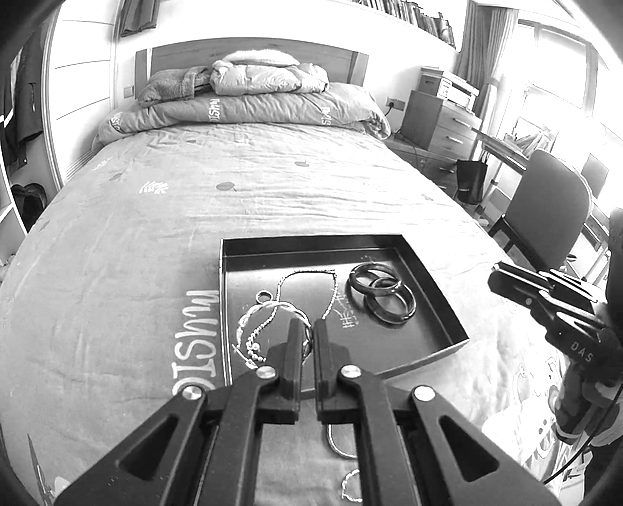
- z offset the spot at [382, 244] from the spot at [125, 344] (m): 0.187
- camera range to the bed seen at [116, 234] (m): 0.340
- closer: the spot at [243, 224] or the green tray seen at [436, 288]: green tray seen at [436, 288]
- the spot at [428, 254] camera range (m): 0.431
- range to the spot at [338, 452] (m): 0.179
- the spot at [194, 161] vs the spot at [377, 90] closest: spot at [194, 161]
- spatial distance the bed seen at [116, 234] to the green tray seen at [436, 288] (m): 0.560
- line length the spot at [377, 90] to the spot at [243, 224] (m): 1.717
